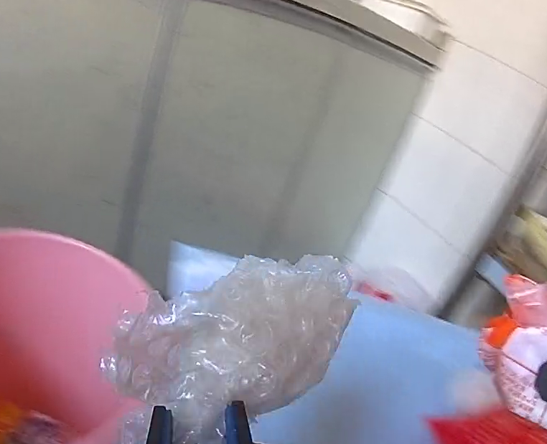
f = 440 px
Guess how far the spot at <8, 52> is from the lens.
roughly 0.497 metres

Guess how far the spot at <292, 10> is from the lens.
roughly 0.754 metres

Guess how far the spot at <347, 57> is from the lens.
roughly 0.903 metres

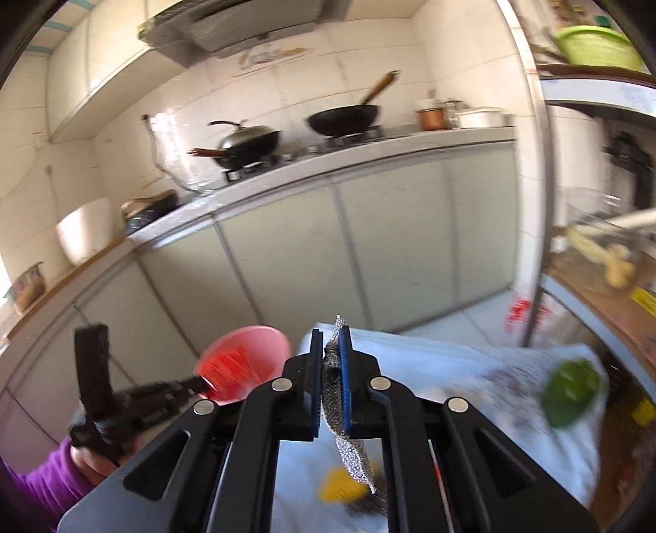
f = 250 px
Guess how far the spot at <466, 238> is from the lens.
roughly 0.852 metres

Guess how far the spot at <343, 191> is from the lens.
roughly 0.746 metres

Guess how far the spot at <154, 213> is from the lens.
roughly 0.834 metres

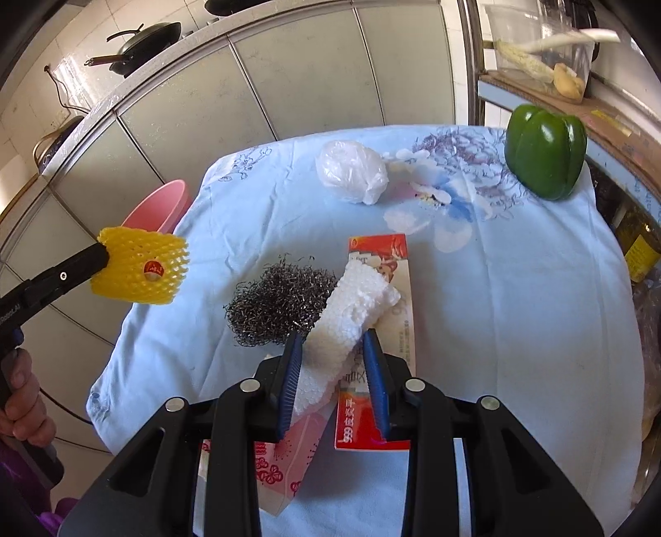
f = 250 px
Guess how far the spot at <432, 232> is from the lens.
roughly 0.191 metres

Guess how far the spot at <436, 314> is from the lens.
roughly 0.154 metres

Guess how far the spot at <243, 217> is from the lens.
roughly 0.269 metres

